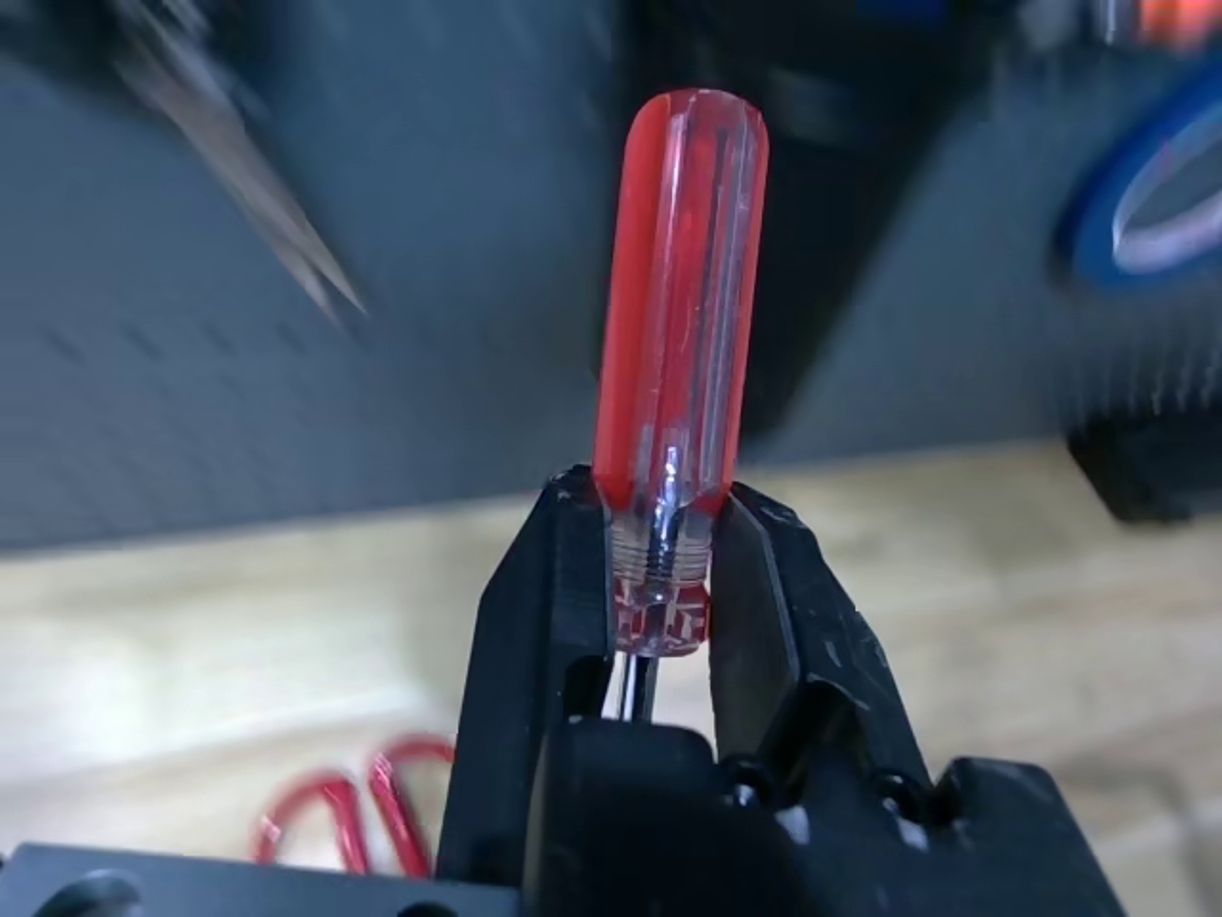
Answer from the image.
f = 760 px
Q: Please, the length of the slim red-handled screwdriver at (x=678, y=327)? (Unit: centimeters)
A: about 9.2 centimeters
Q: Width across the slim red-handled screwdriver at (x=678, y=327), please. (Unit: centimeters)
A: about 2.3 centimeters
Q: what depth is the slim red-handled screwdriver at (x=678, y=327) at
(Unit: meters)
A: about 0.121 meters
